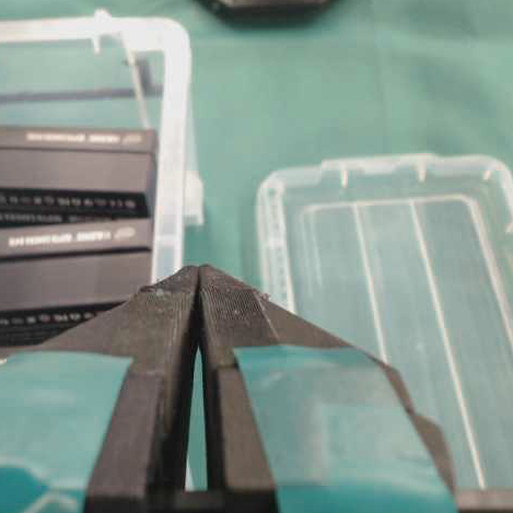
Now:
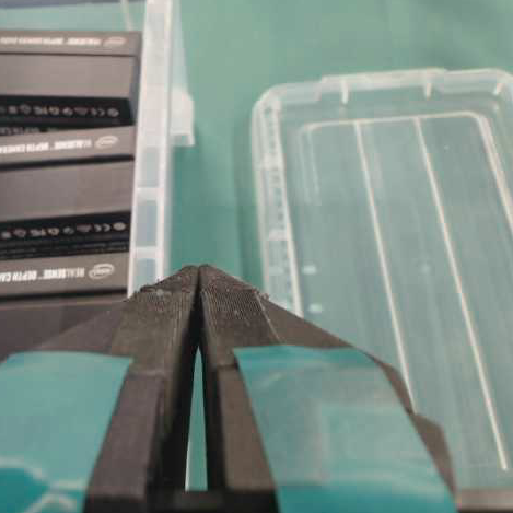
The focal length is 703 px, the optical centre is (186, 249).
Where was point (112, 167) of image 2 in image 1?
[129, 258]
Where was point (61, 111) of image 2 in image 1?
[83, 202]
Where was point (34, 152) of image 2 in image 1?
[58, 243]
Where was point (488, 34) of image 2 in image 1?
[478, 120]
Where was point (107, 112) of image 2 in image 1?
[125, 203]
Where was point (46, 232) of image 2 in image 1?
[68, 317]
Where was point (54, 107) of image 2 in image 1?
[76, 199]
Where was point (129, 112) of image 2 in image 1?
[145, 206]
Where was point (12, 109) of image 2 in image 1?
[37, 200]
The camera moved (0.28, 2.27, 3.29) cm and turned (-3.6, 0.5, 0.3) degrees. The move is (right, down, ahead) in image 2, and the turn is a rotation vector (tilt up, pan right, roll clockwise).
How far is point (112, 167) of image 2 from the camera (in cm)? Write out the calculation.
Match in image 1: (129, 258)
Lens distortion: small
Corrected for the turn = (129, 258) rotated by (3.6, -0.5, -0.3) degrees = (123, 214)
Disparity in y = 214 - 167 = 47 px
Pixels from centre = 214 - 249 = -35 px
Depth = (focal length * move down - pixels from centre * move ahead) / disparity = (703 * 2.27 - (-35) * 3.29) / 47 = (1595.81 - (-115.15)) / 47 = 1710.96 / 47 = 36.4 cm
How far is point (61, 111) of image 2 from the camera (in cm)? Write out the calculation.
Match in image 1: (83, 202)
Lens distortion: small
Corrected for the turn = (83, 202) rotated by (3.6, -0.5, -0.3) degrees = (76, 158)
Disparity in y = 158 - 111 = 47 px
Pixels from centre = 158 - 249 = -91 px
Depth = (focal length * move down - pixels from centre * move ahead) / disparity = (703 * 2.27 - (-91) * 3.29) / 47 = (1595.81 - (-299.39)) / 47 = 1895.2 / 47 = 40.3 cm
